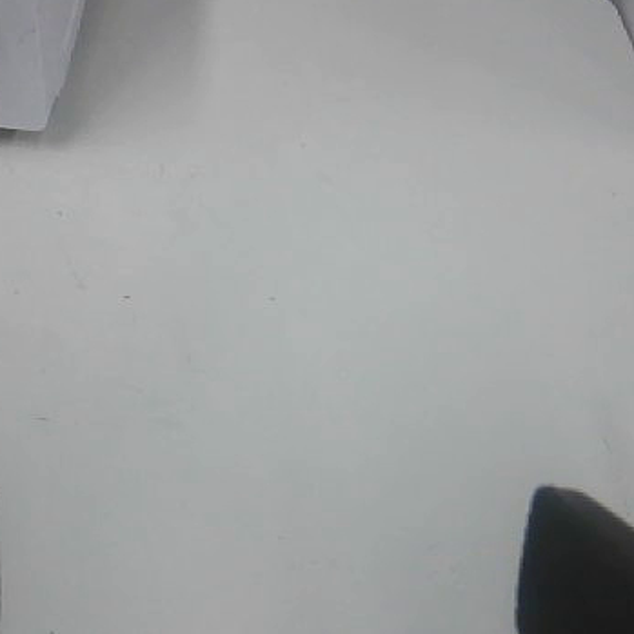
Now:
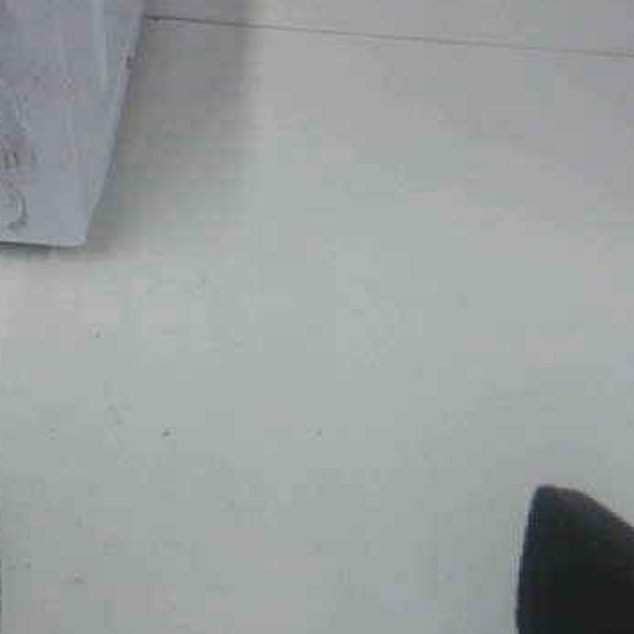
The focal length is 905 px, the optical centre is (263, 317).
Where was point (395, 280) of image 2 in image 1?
[344, 172]
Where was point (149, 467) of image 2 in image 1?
[109, 326]
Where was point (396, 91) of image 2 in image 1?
[349, 10]
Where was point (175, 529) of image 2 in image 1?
[133, 378]
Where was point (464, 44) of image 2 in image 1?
out of view
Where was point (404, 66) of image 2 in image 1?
out of view
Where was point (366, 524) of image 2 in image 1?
[313, 375]
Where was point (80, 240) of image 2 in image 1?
[42, 125]
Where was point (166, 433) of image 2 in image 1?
[125, 297]
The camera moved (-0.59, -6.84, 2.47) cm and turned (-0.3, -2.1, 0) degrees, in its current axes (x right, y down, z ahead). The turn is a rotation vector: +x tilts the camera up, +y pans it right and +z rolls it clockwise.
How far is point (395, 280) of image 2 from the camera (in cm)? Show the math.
Match in image 1: (344, 172)
Lens distortion: small
Corrected for the turn = (344, 172) rotated by (0.3, 2.1, 0) degrees = (378, 167)
Parallax in y = 167 − 280 = -113 px
Pixels from centre = 167 − 317 = -150 px
Depth = (focal length × move down − pixels from centre × move ahead) ÷ parallax = (905 × (-6.84) − (-150) × 2.47) ÷ (-113) = (-6190.2 − (-370.5)) ÷ (-113) = -5819.7 ÷ (-113) = 51.5 cm
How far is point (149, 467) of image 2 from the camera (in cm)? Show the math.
Match in image 1: (109, 326)
Lens distortion: small
Corrected for the turn = (109, 326) rotated by (0.3, 2.1, 0) degrees = (143, 321)
Parallax in y = 321 − 467 = -146 px
Pixels from centre = 321 − 317 = 4 px
Depth = (focal length × move down − pixels from centre × move ahead) ÷ parallax = (905 × (-6.84) − 4 × 2.47) ÷ (-146) = (-6190.2 − 9.88) ÷ (-146) = -6200.08 ÷ (-146) = 42.5 cm
